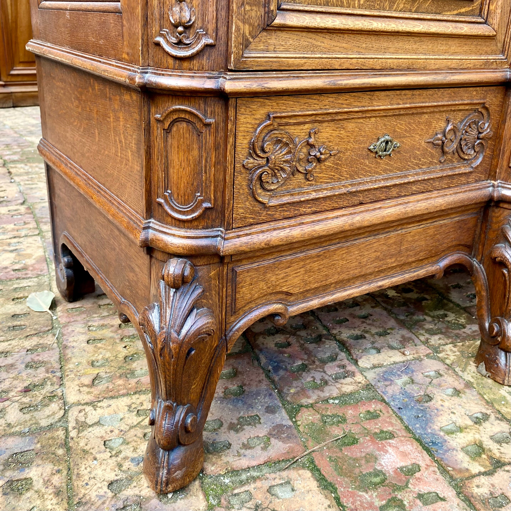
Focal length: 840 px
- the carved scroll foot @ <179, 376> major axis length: 1 ft
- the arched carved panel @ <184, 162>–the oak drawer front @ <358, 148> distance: 1 ft
